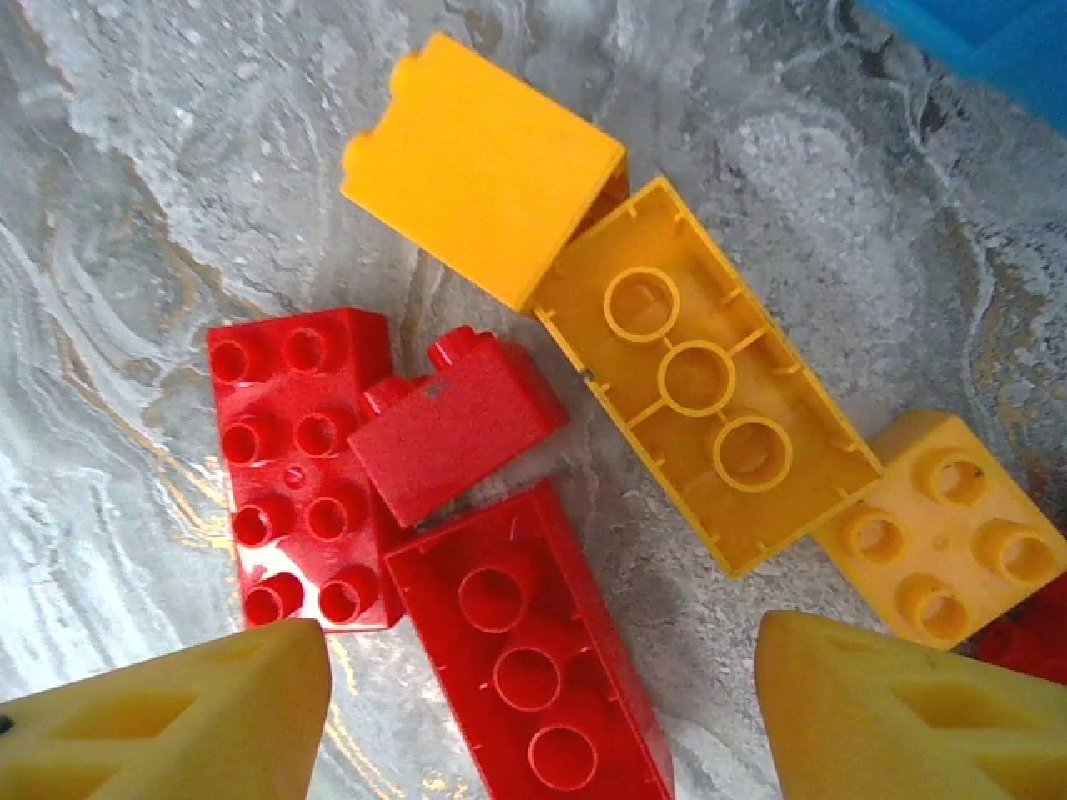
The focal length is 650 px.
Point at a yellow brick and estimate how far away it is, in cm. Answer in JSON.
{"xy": [946, 545], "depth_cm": 10.9}
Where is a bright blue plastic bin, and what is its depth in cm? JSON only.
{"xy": [1002, 42], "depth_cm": 9.3}
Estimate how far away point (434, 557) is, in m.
0.13
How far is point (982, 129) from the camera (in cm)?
12.3
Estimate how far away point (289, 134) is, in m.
0.14
